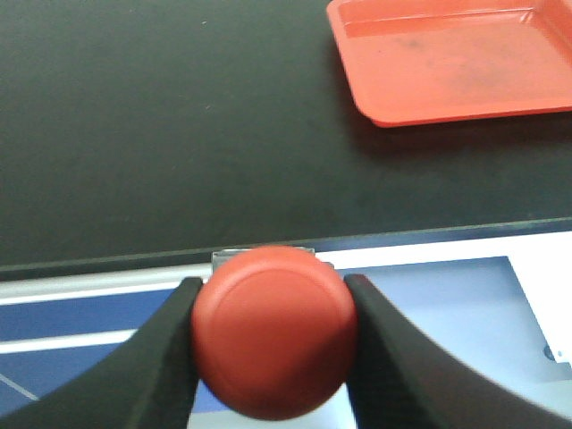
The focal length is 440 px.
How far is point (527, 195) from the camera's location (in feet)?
1.42

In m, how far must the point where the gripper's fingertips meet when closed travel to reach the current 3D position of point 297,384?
0.02

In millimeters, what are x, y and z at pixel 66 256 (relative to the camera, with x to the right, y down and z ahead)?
(-194, 58, 407)

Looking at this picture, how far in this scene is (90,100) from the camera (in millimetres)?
547

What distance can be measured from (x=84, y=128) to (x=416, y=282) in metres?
1.00

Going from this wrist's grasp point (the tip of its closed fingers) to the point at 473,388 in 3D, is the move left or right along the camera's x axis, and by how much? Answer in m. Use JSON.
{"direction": "right", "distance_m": 0.030}

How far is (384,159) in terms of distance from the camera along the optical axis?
46.7 centimetres

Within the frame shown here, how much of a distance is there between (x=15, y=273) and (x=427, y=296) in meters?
1.06

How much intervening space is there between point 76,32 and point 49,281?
0.40 m

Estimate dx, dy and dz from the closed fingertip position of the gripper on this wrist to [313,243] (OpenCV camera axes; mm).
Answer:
(33, 16, 287)

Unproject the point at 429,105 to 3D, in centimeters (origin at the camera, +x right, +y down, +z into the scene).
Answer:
(17.6, -10.4, 51.4)

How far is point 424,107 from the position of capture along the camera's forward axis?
51.2 centimetres

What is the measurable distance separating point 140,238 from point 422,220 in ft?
0.87

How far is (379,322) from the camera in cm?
9.1

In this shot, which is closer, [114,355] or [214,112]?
[114,355]

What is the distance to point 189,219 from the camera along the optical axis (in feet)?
1.40

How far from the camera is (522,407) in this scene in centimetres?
6.3

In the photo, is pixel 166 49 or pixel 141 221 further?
pixel 166 49

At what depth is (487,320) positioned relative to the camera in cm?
116.3

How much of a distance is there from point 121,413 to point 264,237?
34.9 cm

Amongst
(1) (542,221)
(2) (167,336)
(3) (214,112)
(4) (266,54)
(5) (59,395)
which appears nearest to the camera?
(5) (59,395)

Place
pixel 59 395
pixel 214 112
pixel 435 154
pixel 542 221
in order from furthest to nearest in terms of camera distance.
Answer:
pixel 214 112, pixel 435 154, pixel 542 221, pixel 59 395

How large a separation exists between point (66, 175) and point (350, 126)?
1.026 ft

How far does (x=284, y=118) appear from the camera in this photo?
51.2 cm

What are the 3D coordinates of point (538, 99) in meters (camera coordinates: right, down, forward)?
(0.277, -0.101, 0.473)

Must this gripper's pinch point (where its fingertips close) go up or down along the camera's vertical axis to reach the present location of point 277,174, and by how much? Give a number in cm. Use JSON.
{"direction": "up", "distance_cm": 5.0}

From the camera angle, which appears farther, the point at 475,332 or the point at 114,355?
the point at 475,332
